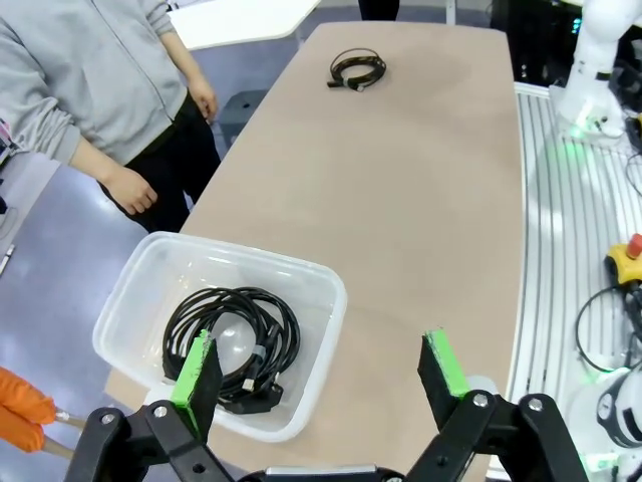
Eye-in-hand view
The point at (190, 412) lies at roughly 4.1 inches from the camera.
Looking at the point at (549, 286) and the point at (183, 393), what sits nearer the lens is the point at (183, 393).
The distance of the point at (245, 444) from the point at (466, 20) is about 131.1 inches.
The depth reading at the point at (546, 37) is 55.4 inches.
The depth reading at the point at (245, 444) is 17.2 inches.
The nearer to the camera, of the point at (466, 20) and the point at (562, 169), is the point at (562, 169).
